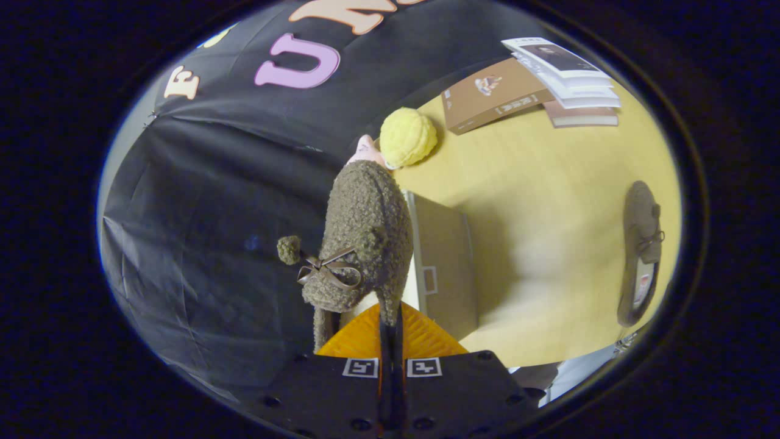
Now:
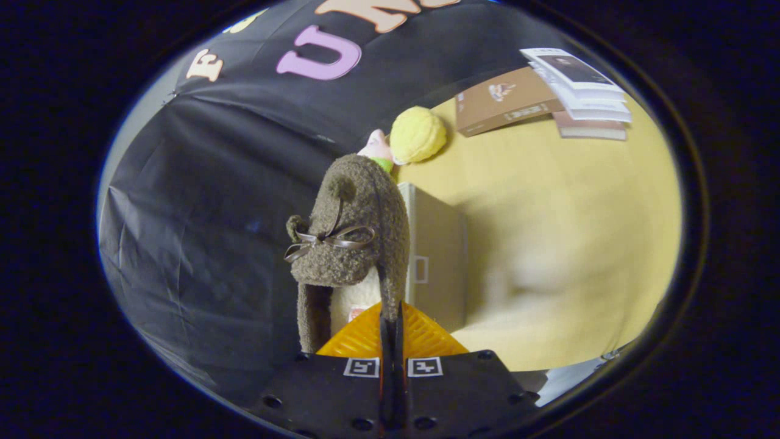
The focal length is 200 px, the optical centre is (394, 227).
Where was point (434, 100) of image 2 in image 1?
[419, 99]
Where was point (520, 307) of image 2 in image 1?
[534, 304]
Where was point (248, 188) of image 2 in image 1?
[241, 206]
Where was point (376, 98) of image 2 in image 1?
[360, 103]
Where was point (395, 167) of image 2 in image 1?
[389, 173]
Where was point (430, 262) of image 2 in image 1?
[438, 271]
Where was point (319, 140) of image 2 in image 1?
[306, 151]
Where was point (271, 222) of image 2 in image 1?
[267, 239]
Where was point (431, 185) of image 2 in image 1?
[427, 187]
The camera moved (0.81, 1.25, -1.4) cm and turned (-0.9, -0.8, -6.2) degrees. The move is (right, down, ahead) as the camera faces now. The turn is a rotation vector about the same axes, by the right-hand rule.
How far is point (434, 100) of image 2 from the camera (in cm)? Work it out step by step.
In image 1: (419, 99)
Lens distortion: too large to triangulate
Depth ≈ 70.4 cm
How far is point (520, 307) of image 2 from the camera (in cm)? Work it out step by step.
In image 1: (534, 304)
Lens distortion: too large to triangulate
Depth ≈ 26.2 cm
